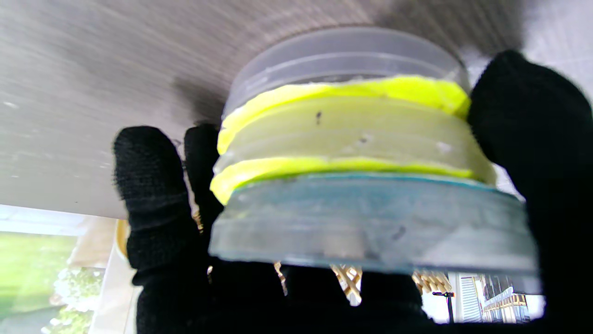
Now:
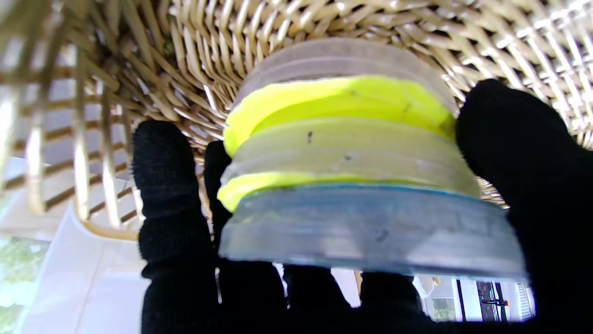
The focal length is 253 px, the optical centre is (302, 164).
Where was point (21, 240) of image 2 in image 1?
[87, 269]
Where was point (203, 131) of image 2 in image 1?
hidden
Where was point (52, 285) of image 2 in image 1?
[109, 297]
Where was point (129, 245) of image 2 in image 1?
hidden
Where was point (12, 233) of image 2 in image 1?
[81, 265]
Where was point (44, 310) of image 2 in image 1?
[106, 312]
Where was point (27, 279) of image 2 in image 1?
[94, 293]
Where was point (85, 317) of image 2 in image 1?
[130, 316]
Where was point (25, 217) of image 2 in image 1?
[88, 253]
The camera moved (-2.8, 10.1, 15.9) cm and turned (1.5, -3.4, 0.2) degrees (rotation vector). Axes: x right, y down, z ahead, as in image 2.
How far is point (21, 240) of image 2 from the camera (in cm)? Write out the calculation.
Match in image 1: (87, 269)
Lens distortion: too large to triangulate
Estimated depth ≈ 25.7 cm
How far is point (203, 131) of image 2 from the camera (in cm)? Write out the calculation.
Match in image 1: hidden, so can't triangulate
Estimated depth ≈ 12.5 cm
